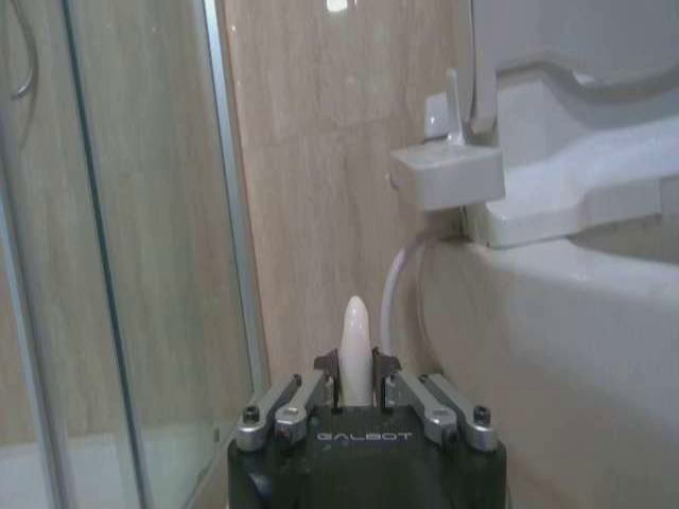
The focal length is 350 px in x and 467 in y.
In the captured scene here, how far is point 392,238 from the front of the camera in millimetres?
744

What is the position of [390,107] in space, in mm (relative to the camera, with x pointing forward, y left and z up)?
(731, -104, 241)

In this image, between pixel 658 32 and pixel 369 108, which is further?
pixel 369 108

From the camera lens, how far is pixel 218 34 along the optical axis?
0.761 meters

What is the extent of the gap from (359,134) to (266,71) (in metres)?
0.230

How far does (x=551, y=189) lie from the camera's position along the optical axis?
0.367m

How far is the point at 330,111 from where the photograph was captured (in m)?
0.743

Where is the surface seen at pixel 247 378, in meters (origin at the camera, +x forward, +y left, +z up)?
(0.769, 0.211, -0.201)

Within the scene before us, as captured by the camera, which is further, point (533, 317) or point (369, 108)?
point (369, 108)

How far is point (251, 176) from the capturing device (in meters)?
0.765

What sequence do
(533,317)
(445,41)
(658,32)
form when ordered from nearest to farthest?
(533,317) < (658,32) < (445,41)

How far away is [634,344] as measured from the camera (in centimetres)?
21.3

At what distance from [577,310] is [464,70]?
27.0 centimetres

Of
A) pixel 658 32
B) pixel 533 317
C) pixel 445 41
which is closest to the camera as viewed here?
pixel 533 317

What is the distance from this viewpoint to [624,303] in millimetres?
220

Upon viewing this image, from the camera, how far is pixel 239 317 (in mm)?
777

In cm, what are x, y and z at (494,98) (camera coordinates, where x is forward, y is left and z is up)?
(39.3, -17.6, 13.8)

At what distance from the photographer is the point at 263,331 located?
77.4 centimetres

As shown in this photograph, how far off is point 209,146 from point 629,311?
756mm

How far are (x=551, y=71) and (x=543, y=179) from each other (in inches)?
3.71

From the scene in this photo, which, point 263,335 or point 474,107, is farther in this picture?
point 263,335

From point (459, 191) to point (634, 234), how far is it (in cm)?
22.1

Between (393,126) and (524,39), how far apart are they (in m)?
0.372
